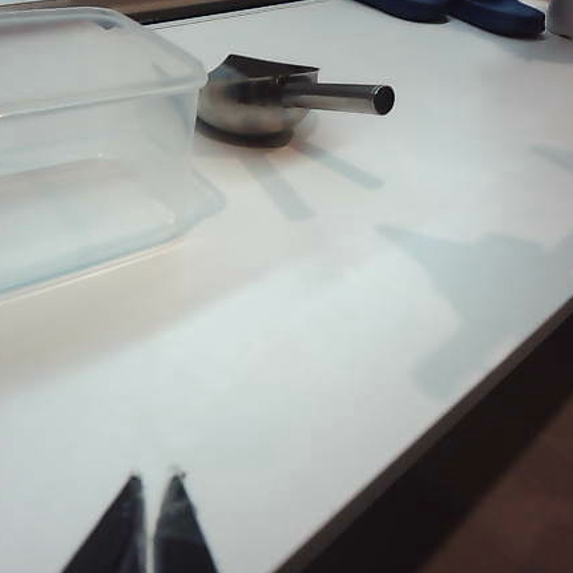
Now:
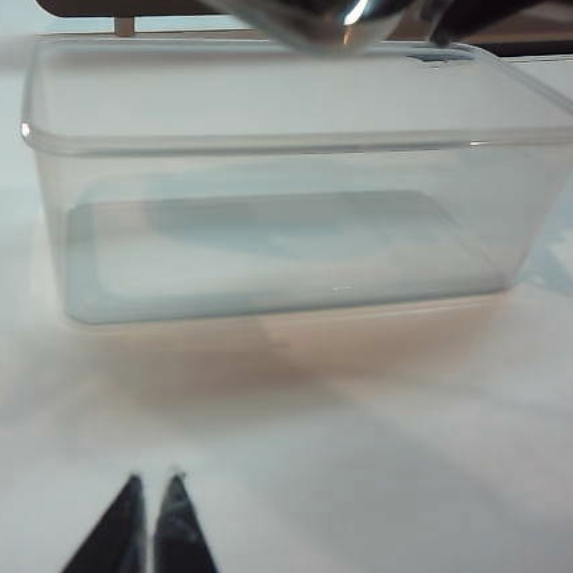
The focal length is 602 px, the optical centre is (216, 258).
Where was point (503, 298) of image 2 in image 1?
[179, 243]
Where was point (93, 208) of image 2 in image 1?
out of view
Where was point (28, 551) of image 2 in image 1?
out of view
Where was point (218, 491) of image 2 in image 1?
out of view
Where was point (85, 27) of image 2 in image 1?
out of view
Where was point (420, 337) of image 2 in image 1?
[99, 297]
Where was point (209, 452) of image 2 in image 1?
out of view
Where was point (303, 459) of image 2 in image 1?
out of view
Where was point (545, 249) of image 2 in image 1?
[219, 190]
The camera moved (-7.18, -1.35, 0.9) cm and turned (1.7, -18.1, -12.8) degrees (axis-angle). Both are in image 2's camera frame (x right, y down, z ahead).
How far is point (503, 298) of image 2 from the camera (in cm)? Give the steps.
Same point in image 1: (179, 243)
Lens distortion: small
With the camera's turn undone = (179, 243) rotated by (-1.7, 18.1, 12.8) degrees = (373, 274)
Parallax in x = 373 − 503 = -130 px
Pixels from centre = 373 − 216 = 157 px
Depth = (focal length × move right − pixels from centre × move ahead) ÷ parallax = (602 × (-7.18) − 157 × 0.9) ÷ (-130) = (-4322.36 − 141.3) ÷ (-130) = -4463.66 ÷ (-130) = 34.3 cm
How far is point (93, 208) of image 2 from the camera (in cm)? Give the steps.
Same point in image 1: out of view, so can't triangulate
Depth ≈ 27.5 cm
